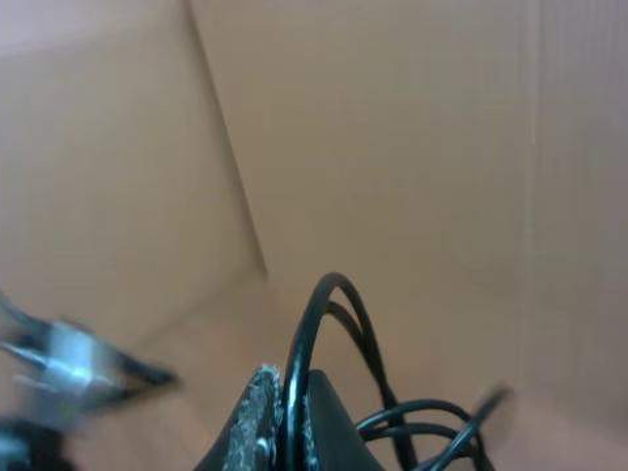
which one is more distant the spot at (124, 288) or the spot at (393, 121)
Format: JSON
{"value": "spot at (124, 288)"}
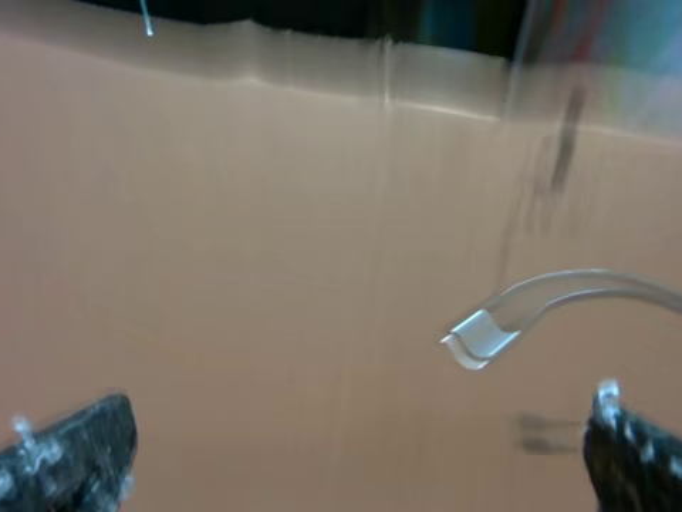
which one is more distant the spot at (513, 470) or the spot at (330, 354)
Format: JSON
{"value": "spot at (513, 470)"}
